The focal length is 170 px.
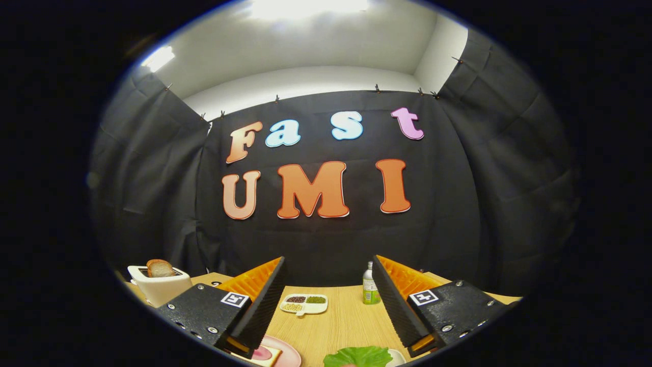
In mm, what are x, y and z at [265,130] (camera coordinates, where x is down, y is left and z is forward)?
(-493, 473, 1080)

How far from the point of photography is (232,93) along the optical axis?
1.447 meters

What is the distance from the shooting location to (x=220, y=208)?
36.69 inches

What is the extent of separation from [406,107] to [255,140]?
117.8cm

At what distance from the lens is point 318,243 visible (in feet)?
2.514

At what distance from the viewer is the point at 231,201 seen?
92.0 cm

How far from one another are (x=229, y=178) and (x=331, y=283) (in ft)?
3.138

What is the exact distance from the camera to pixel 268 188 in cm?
89.6

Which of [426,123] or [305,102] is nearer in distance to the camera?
[426,123]

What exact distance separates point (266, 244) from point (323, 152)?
2.216 feet

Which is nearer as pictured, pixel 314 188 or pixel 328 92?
pixel 314 188

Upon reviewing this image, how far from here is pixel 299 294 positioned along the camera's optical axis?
504 millimetres

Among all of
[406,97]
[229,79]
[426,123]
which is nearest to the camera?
[426,123]

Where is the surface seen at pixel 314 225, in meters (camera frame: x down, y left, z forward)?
(0.195, 0.080, 0.798)

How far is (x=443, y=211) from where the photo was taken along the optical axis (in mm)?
755

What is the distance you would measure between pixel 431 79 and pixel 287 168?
1.923 meters

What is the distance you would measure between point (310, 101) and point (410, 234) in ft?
4.179

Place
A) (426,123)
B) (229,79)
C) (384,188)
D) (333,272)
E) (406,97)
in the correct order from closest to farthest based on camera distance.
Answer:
(333,272), (384,188), (426,123), (406,97), (229,79)

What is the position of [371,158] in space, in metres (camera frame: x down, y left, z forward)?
(-0.204, -0.227, 0.903)

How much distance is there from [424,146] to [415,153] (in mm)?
106

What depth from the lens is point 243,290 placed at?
0.251 feet

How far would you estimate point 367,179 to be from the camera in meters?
0.853

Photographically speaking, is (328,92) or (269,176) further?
(328,92)
